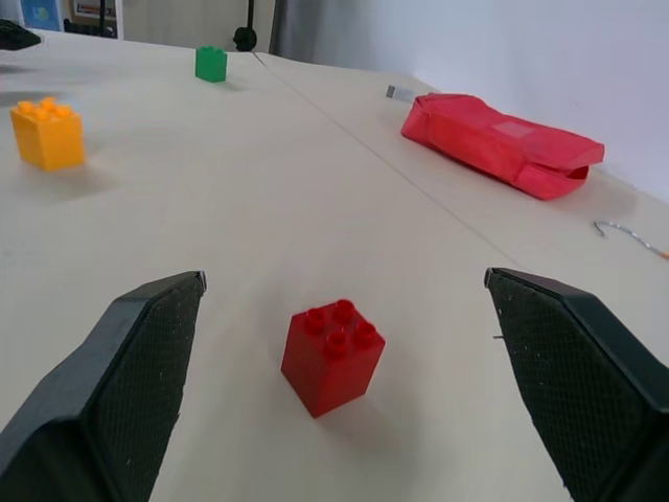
The point at <577, 323> lies at roughly 69 mm from the camera.
From the camera's viewpoint, the closer of the point at <377, 437> and the point at <538, 356> is the point at <538, 356>.
The camera is separated from the point at <451, 210> by 404 mm.
